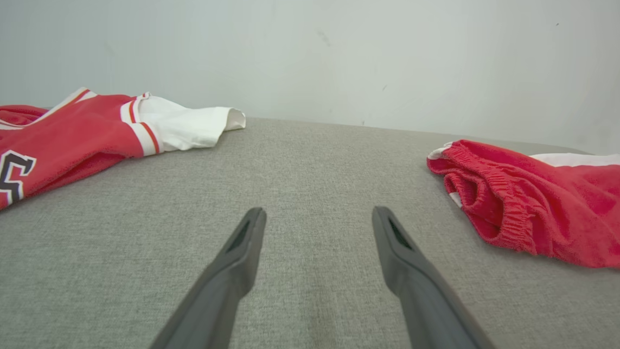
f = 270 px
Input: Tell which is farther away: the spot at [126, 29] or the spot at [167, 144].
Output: spot at [126, 29]
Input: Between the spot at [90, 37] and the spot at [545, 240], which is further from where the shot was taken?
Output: spot at [90, 37]
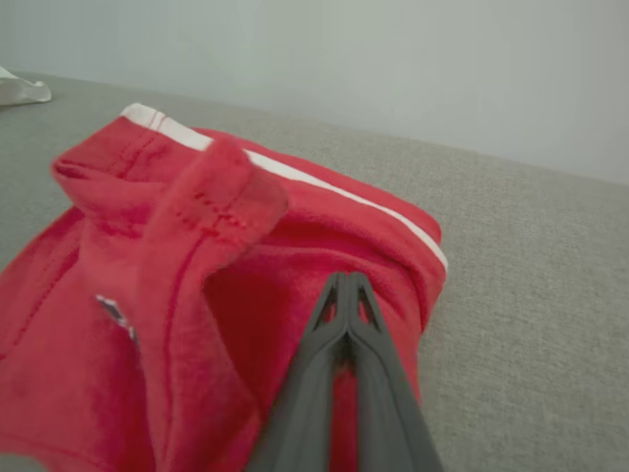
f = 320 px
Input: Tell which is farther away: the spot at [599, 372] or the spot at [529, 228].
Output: spot at [529, 228]
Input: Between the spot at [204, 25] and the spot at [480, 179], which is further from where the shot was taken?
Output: spot at [204, 25]
